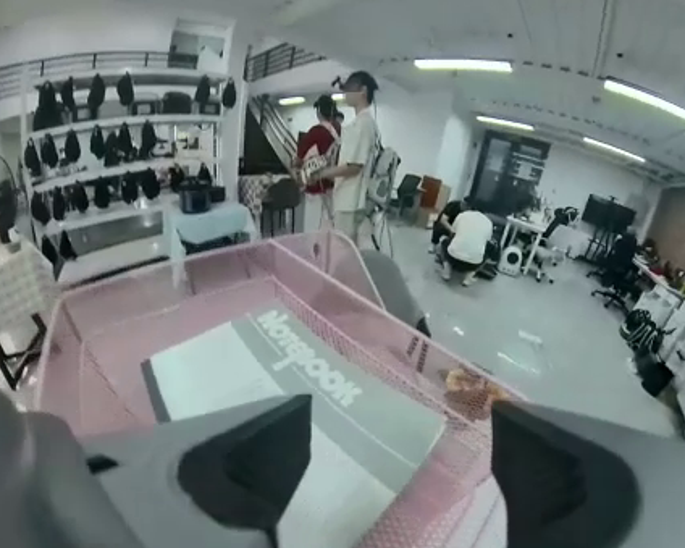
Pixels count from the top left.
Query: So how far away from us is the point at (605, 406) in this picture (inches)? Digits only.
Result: 39.2
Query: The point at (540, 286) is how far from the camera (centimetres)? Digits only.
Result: 272.7
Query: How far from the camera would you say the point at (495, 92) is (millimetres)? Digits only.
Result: 3281
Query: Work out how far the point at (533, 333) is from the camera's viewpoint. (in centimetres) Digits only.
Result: 180.9
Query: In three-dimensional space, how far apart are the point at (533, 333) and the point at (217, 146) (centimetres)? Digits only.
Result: 402.4
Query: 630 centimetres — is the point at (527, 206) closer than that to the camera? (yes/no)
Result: yes
